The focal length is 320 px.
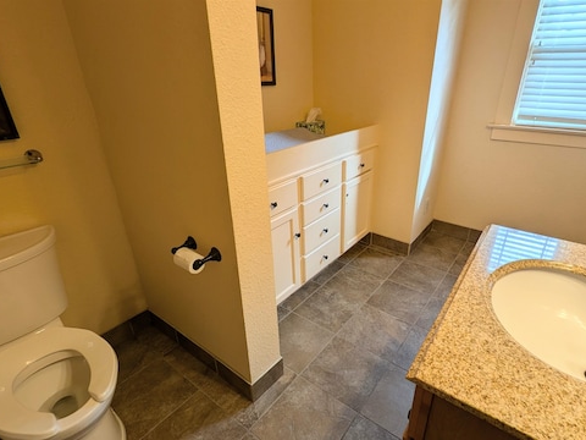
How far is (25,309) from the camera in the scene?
1.30 m

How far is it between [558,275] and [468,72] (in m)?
1.92

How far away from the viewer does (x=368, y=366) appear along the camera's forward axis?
1592 mm

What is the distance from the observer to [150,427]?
4.58ft

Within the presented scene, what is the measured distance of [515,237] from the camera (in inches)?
42.2

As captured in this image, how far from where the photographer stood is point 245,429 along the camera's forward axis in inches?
53.3

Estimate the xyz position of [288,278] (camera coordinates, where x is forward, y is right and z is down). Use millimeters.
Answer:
(1894, -16, 336)

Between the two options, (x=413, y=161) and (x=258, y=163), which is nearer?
(x=258, y=163)

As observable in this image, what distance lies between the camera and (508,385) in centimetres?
59

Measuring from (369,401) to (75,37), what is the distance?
1915 millimetres

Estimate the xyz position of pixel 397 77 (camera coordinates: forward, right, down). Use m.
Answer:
(2.06, 0.69, -0.93)

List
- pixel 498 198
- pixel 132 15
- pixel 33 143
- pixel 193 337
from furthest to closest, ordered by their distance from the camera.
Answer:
pixel 498 198
pixel 193 337
pixel 33 143
pixel 132 15

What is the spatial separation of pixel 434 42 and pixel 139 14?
1583 millimetres

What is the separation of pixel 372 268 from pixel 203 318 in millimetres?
1314

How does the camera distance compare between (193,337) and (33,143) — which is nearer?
(33,143)

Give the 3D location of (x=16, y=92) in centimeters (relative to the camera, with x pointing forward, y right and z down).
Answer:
(127, -100, -46)

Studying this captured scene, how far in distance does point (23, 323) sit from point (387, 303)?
5.75 feet

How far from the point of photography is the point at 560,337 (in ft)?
2.66

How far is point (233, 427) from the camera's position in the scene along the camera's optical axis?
1368 mm

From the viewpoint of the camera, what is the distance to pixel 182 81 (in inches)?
39.4

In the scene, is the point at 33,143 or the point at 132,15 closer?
the point at 132,15

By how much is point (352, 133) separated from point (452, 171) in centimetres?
112

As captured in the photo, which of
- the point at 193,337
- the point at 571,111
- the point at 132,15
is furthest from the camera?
the point at 571,111
